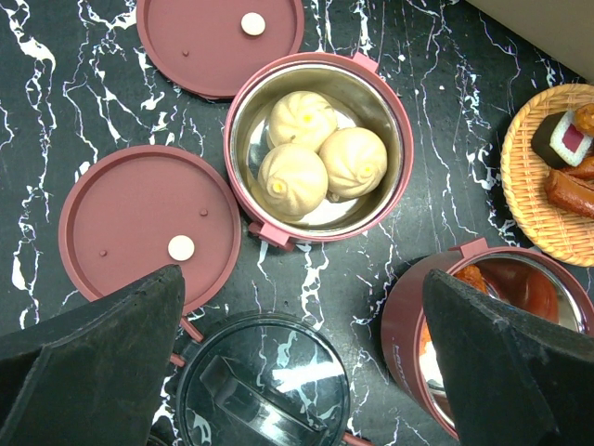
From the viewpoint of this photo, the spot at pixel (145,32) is 348 millimeters away.
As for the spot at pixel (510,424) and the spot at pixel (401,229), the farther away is the spot at pixel (401,229).
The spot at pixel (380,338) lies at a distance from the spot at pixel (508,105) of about 264 millimeters.
